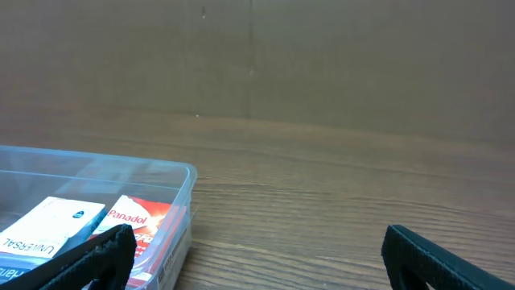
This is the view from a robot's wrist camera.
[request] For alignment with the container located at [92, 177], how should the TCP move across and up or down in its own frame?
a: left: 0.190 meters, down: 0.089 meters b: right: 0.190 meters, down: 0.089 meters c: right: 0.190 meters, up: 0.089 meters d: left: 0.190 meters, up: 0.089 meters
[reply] a
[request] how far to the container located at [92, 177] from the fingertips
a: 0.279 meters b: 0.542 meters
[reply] a
